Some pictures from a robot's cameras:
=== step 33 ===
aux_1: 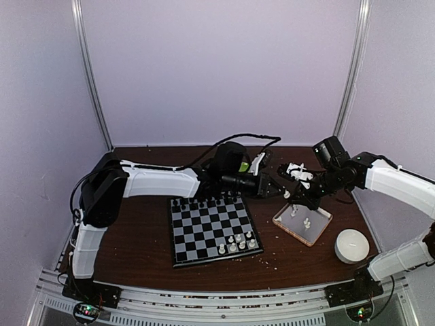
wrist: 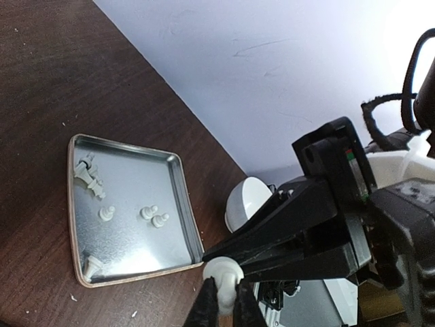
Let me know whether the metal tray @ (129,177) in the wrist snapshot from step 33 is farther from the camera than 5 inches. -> yes
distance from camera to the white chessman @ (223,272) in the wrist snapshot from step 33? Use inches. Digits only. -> 3.6
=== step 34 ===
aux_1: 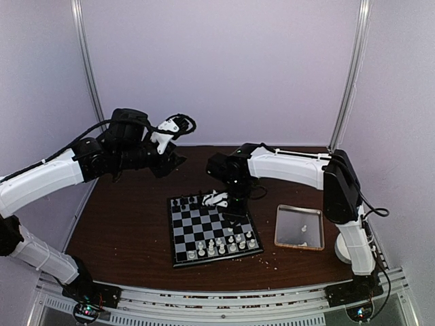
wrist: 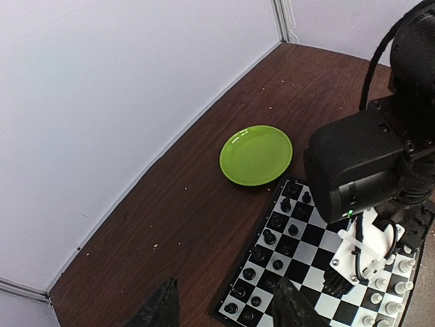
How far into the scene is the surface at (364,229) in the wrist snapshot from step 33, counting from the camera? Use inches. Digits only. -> 3.9
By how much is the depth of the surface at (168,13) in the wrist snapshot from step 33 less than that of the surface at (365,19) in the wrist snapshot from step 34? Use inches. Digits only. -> 3.3
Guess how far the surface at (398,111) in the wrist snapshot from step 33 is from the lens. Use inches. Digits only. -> 16.0
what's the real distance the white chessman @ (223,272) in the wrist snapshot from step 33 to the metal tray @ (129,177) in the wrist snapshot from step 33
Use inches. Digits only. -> 8.8
